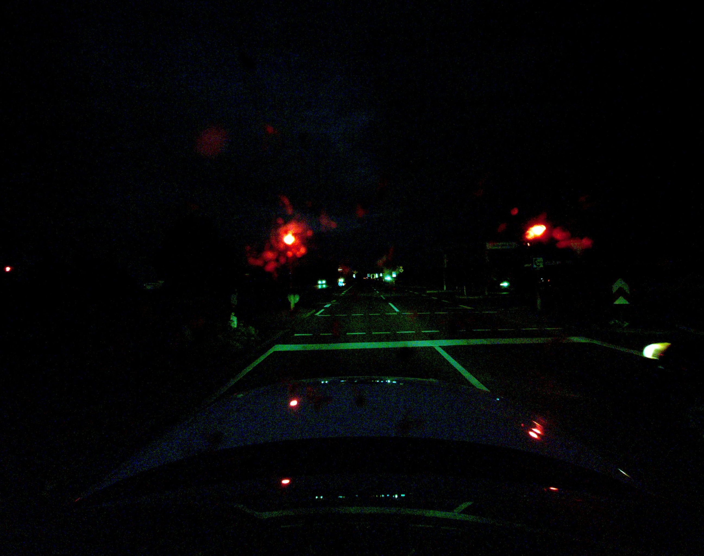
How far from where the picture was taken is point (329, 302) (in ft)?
55.5

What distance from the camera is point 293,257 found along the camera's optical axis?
11.8 metres

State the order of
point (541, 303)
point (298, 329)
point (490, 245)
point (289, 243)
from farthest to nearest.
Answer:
point (490, 245) > point (541, 303) > point (289, 243) > point (298, 329)

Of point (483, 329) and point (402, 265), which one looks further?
point (402, 265)

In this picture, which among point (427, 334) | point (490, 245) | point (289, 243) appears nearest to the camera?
point (427, 334)

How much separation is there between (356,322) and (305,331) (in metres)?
2.13

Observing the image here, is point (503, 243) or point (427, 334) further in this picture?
point (503, 243)

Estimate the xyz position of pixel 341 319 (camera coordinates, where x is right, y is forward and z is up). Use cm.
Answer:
(-57, 965, -157)

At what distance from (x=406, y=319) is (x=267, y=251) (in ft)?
102

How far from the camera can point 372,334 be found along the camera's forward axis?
718cm

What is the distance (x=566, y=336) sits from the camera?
21.1 feet

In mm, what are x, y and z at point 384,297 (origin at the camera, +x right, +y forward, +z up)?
(2070, 20046, -1605)

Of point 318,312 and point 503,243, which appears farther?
point 503,243

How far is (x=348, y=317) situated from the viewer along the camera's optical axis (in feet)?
33.4

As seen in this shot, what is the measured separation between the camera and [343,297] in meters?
21.3

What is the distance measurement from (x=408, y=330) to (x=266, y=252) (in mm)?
33028

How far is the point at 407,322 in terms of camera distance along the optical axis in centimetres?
873

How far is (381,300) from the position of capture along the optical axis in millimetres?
17180

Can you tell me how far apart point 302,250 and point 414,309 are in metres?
5.92

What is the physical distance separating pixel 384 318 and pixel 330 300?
29.5ft

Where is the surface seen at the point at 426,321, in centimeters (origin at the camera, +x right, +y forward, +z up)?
(237, 892, -150)

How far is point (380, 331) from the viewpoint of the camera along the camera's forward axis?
7.49m

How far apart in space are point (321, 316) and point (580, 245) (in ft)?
37.6
